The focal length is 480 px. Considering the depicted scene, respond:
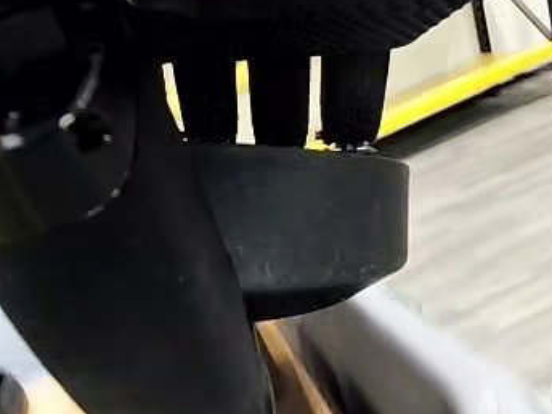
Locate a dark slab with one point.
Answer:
(297,223)

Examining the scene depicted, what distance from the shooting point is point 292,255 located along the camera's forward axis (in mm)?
82

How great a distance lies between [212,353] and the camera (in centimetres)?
7.4

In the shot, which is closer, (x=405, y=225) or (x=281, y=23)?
(x=281, y=23)

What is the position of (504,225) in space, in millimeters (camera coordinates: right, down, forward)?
(575, 49, 1281)

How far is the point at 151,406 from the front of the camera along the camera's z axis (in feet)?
0.248

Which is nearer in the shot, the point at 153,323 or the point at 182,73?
the point at 153,323

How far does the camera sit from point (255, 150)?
0.075m

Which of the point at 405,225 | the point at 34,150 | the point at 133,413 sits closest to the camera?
the point at 34,150

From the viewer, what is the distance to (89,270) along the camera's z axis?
0.063m

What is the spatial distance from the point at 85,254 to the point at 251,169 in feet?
0.090

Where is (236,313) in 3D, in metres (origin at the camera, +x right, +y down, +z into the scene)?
(-0.006, 0.017, 0.076)

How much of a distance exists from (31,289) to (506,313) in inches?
39.78

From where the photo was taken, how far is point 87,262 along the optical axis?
0.063m

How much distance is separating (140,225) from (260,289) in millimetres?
26

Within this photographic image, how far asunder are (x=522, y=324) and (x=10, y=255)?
0.980m

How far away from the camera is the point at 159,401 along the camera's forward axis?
2.97 inches

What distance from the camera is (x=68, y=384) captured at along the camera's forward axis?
0.074m
